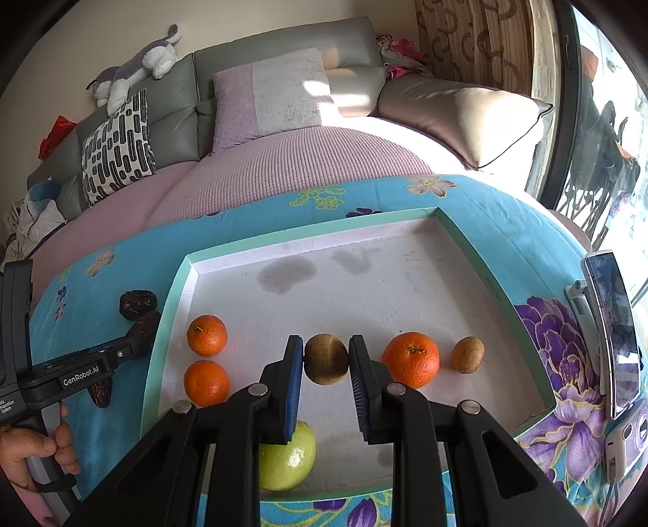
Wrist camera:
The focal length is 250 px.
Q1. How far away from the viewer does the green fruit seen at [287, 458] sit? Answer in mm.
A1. Close to 106 millimetres.

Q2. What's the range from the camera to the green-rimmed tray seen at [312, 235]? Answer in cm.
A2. Approximately 25.6 centimetres.

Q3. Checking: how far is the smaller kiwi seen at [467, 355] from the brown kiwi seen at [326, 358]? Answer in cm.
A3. I'd say 10.1 centimetres.

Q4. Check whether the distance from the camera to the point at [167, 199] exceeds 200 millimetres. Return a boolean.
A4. True

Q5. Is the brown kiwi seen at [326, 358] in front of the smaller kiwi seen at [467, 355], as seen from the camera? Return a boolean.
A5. True

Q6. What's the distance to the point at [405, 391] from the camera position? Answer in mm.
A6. 76 millimetres from the camera.

